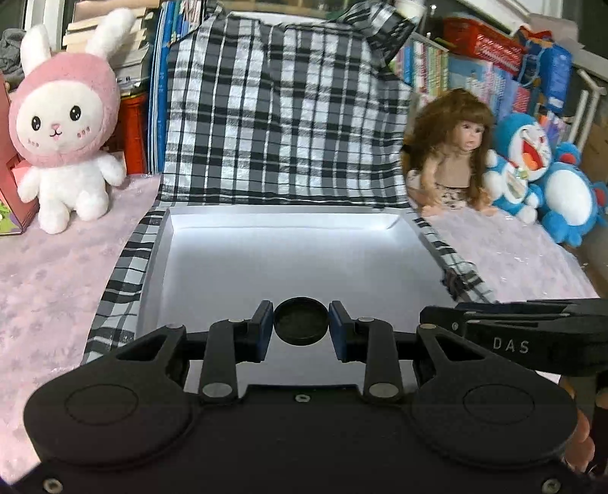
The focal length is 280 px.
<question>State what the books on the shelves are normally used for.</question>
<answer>Reading</answer>
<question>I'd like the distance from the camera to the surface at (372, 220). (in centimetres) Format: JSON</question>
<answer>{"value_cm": 36.7}</answer>
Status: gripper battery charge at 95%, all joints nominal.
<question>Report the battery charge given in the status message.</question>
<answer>95%</answer>
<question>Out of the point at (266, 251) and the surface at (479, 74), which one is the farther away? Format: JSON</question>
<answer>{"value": "surface at (479, 74)"}</answer>
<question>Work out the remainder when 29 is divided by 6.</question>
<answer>5</answer>
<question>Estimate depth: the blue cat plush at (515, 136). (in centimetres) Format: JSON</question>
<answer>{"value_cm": 44.5}</answer>
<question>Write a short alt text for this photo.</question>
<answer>A black gripper holds a round dark object above a white tray, with plush toys, a doll and books around it.</answer>
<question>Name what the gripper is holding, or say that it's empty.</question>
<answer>A round black disc-like object</answer>
